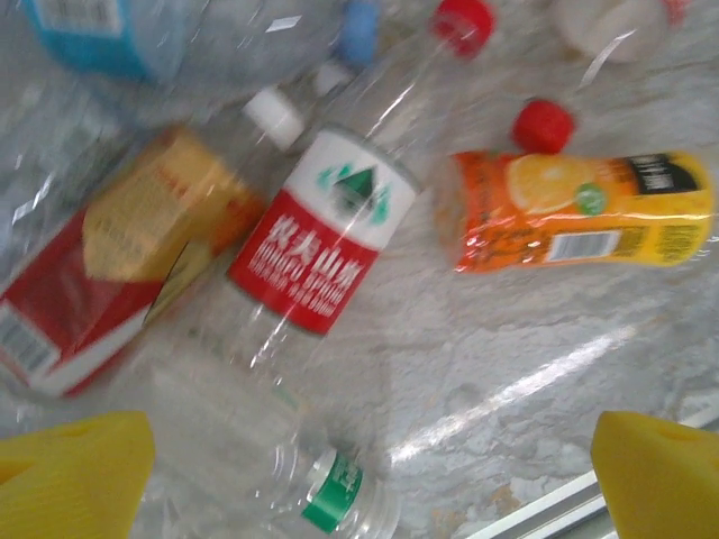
<question>Which is it in the photo: is the white cap near column 271, row 109 up or down from the red-and-white label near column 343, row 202?</question>
<answer>up</answer>
<question>In the picture, is the red-and-white label further left or further right than the orange-label juice bottle?</question>
<answer>left</answer>
<question>Say right or left: where are the gripper jaws relative to the white cap near column 271, row 109 in the photo?</question>
<answer>right</answer>
